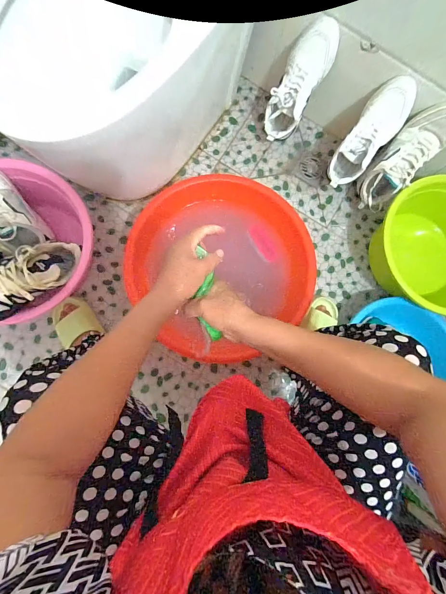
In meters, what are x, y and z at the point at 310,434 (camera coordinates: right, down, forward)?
(0.134, 0.211, 0.420)

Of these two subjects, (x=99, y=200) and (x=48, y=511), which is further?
(x=99, y=200)

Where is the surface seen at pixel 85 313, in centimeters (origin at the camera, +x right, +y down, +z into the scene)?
(-39.5, 4.7, 79.1)

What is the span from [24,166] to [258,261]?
0.706 m

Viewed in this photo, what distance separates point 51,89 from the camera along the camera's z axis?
52.2cm

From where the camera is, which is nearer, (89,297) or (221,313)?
(221,313)

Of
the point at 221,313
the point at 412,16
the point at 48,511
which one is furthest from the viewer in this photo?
the point at 412,16

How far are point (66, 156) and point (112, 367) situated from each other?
487 mm

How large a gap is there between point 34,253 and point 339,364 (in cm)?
64.6

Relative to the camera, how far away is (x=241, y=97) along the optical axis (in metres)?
0.931

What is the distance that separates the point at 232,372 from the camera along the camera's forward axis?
82.5 cm

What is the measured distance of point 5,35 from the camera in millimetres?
498

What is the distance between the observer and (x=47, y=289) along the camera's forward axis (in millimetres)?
612

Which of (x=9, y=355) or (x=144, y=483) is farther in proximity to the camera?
(x=9, y=355)

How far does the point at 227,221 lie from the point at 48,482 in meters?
0.686

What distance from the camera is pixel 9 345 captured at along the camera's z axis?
76.1cm

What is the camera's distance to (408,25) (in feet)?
2.167

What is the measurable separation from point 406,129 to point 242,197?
476 millimetres

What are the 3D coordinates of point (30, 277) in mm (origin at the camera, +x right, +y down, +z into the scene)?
(-410, -41, 583)

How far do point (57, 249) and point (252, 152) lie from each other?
657mm

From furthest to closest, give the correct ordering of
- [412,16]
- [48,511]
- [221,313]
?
[412,16]
[221,313]
[48,511]

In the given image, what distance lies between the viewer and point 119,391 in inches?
12.29

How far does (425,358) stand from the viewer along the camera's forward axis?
374 millimetres
